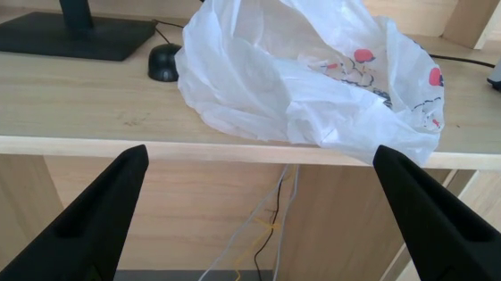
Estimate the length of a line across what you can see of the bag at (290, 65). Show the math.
Actual size ≈ 28.4 cm
Endpoints: (183, 44), (443, 97)
Apparent size = sqrt((443 - 183)^2 + (97 - 44)^2) = 265 px
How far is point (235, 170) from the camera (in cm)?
86.4
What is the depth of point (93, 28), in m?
0.49
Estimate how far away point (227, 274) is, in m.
1.14
